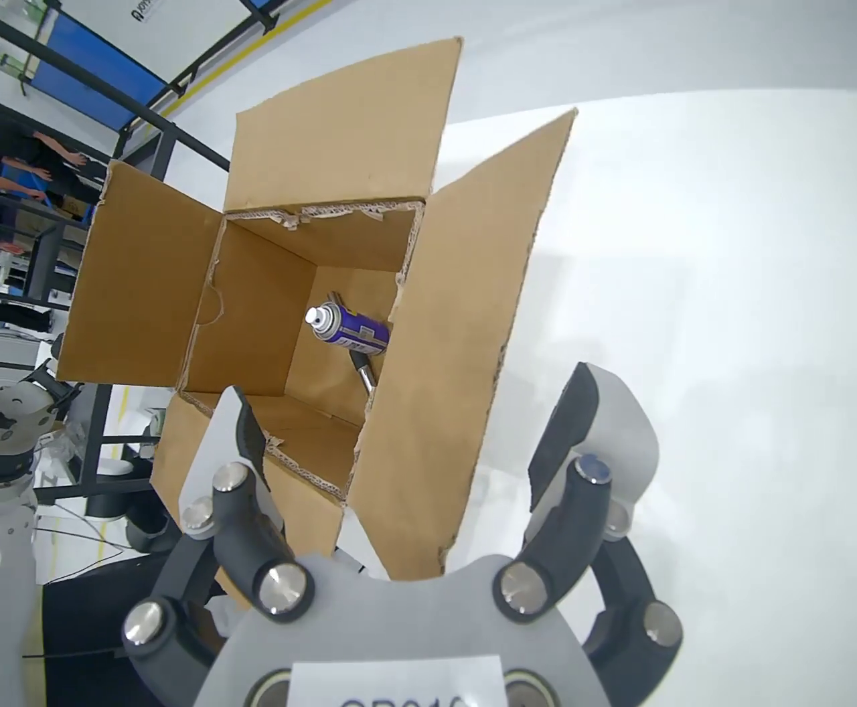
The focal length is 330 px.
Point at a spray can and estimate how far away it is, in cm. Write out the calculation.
Position in the image: (337, 325)
Edge pixels: (339, 345), (354, 312)
Apparent span = sqrt((354 - 339)^2 + (345 - 312)^2) = 36 px
True span ≈ 4.1 cm
Depth = focal length * true span / apparent span = 330 * 4.1 / 36 = 37.6 cm
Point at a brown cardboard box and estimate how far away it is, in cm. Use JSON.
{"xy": [191, 298], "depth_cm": 39.8}
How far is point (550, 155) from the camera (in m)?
0.131
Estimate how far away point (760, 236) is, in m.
0.247
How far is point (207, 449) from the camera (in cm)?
8.9
